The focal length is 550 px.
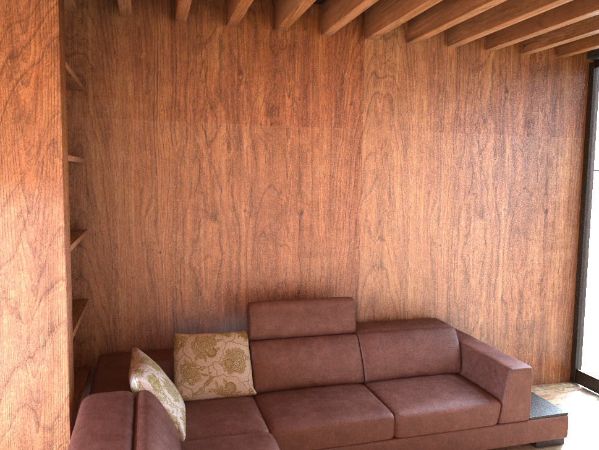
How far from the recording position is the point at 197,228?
314 cm

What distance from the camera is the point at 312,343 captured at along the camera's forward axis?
3.08 m

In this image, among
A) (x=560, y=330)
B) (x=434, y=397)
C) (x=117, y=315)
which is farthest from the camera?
(x=560, y=330)

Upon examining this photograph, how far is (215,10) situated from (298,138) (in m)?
0.84

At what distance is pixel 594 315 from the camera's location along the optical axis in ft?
12.3

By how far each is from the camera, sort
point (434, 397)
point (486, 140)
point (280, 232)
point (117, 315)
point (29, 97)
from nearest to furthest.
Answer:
point (29, 97) < point (434, 397) < point (117, 315) < point (280, 232) < point (486, 140)

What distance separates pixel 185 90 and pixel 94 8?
1.98ft

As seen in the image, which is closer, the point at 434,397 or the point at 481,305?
the point at 434,397

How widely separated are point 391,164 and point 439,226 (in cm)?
53

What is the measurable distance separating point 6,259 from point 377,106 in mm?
2200

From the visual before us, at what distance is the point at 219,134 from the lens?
3127 millimetres

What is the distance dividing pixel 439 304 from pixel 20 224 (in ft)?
8.33

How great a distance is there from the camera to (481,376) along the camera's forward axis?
3.07 m

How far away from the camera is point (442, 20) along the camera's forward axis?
2974 mm

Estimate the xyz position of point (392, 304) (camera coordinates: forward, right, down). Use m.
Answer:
(3.52, 0.60, 0.51)

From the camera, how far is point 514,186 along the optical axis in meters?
3.68

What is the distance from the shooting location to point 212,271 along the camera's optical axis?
3190 mm

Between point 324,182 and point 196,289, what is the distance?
986 mm

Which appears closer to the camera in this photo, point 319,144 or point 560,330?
point 319,144

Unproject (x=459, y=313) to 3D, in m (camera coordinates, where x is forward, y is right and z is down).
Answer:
(3.66, 1.08, 0.59)

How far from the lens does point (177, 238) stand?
3.12 metres

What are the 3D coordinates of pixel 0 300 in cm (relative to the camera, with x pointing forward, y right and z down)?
(214, -115, 29)

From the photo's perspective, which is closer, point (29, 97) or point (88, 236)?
point (29, 97)
